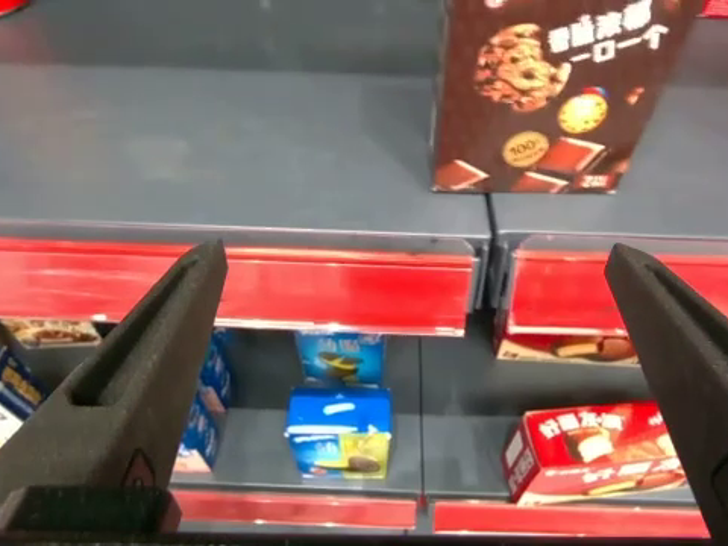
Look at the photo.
The depth of the point at (704, 160) is 250 millimeters.
The distance between the lens and the point at (134, 349) is 89 millimeters.
The point at (141, 270) sits 230 millimeters from the camera.
For the point at (458, 226) versus the point at (117, 126), closer to the camera is the point at (458, 226).
The z-distance from the camera to the point at (531, 487) is 494 millimeters.
The vector from the point at (28, 50) to the point at (117, 126) has a length of 119 millimeters.
